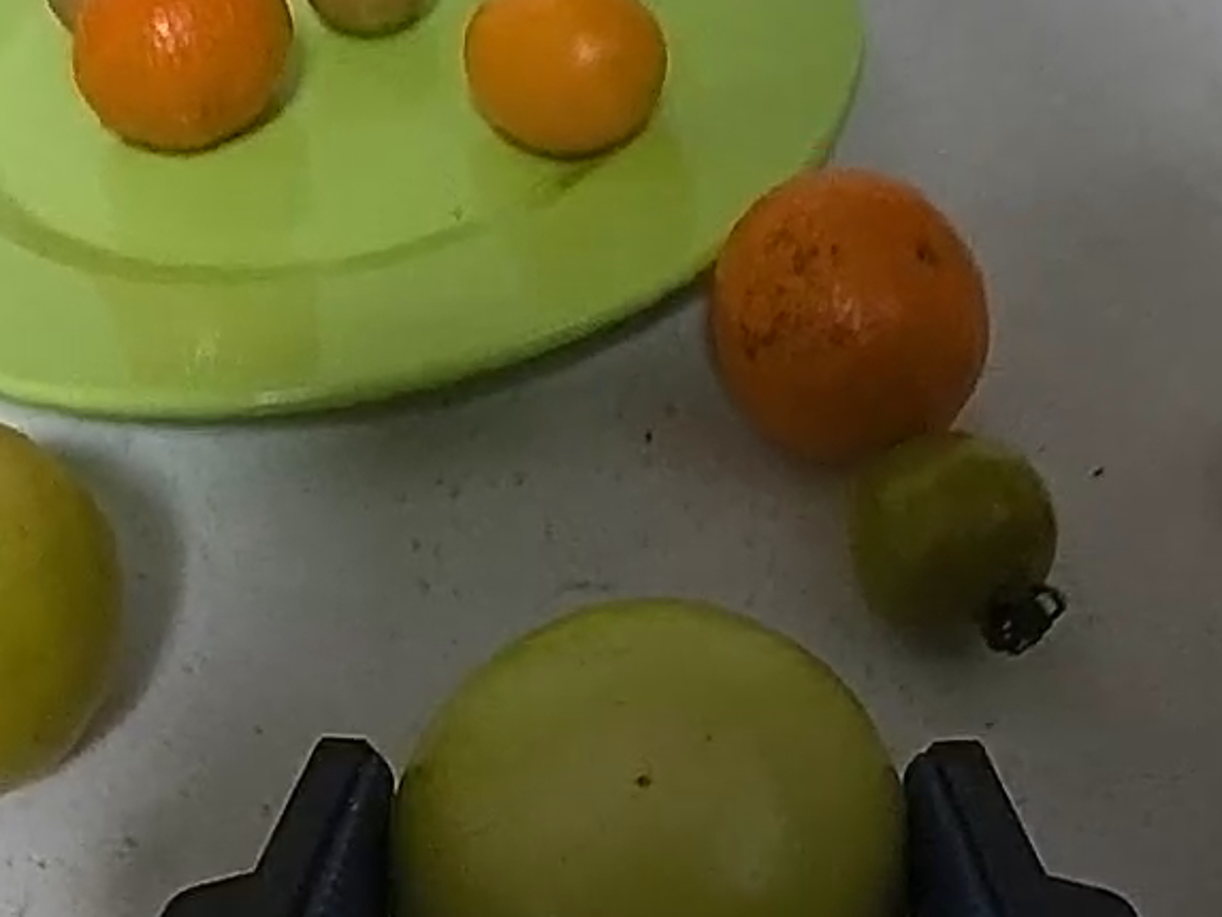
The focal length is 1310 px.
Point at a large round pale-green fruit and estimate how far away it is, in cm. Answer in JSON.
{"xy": [642, 841], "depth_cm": 9.7}
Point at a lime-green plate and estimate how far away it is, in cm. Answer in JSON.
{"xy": [346, 254], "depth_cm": 21.3}
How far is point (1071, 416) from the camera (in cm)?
20.8
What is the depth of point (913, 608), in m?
0.17
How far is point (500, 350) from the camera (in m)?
0.18
